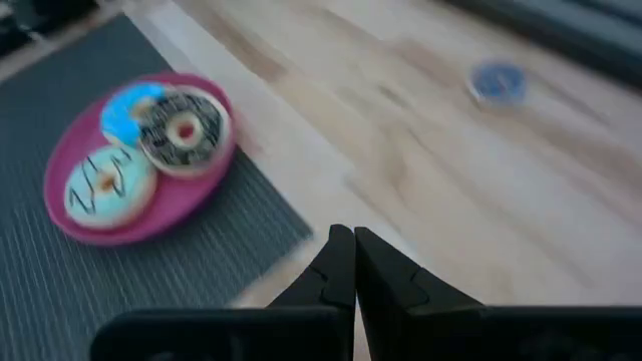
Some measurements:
**What's the depth to the surface at (294, 145), in m? Digits only.**
0.320

**Estimate how far from the lens the surface at (387, 207) is. Report lengths in m. Digits only.**
0.275

**How far is the surface at (608, 281) from me, looking through this camera, in m? Digits only.**
0.224

**Depth reading at the surface at (519, 52), in m? Digits only.**
0.330

**Could you estimate how far the surface at (205, 189) is from the camera, in m? Digits only.**
0.285

**How far does the surface at (193, 251) lie from the point of view of this shot, in m? Digits only.**
0.283

